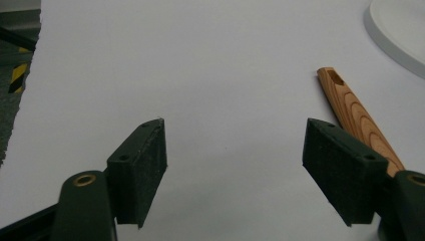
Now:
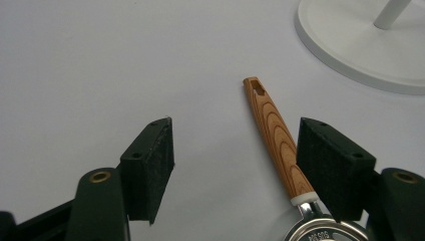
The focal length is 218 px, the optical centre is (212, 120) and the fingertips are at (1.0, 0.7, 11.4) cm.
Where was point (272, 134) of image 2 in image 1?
[359, 125]
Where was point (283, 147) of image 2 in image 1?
[372, 137]
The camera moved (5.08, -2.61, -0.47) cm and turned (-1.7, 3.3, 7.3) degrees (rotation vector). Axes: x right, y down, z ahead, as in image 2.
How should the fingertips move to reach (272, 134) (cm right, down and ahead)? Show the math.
Match in image 1: (359, 125)
Lens distortion: small
Corrected for the turn = (359, 125) rotated by (1.7, -3.3, -7.3) degrees = (341, 101)
Shift in x = 341 - 272 = 69 px
Pixels from centre = 341 - 212 = 129 px
Depth = (focal length × move right - pixels from centre × move ahead) / shift = (218 × 5.08 - 129 × (-0.47)) / 69 = (1107.44 - (-60.63)) / 69 = 1168.07 / 69 = 16.9 cm
Right of the camera = (x - centre x) × depth / focal length = (272 - 212) × 16.9 / 218 = 4.7 cm
Down from the camera = (y - centre y) × depth / focal length = (134 - 120) × 16.9 / 218 = 1.1 cm
From the fingertips = (right, down, depth) - fingertips = (4.7, 1.1, 16.9) - (1.0, 0.7, 11.4) = (3.7, 0.4, 5.5) cm
Between the fingers? no
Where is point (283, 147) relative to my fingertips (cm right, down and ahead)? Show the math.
Match in image 1: (372, 137)
Lens distortion: small
Corrected for the turn = (372, 137) rotated by (1.7, -3.3, -7.3) degrees = (354, 111)
Shift in x = 354 - 283 = 71 px
Pixels from centre = 354 - 212 = 142 px
Depth = (focal length × move right - pixels from centre × move ahead) / shift = (218 × 5.08 - 142 × (-0.47)) / 71 = (1107.44 - (-66.74)) / 71 = 1174.18 / 71 = 16.5 cm
Right of the camera = (x - centre x) × depth / focal length = (283 - 212) × 16.5 / 218 = 5.4 cm
Down from the camera = (y - centre y) × depth / focal length = (147 - 120) × 16.5 / 218 = 2.0 cm
From the fingertips = (right, down, depth) - fingertips = (5.4, 2.0, 16.5) - (1.0, 0.7, 11.4) = (4.4, 1.3, 5.1) cm
Between the fingers? no
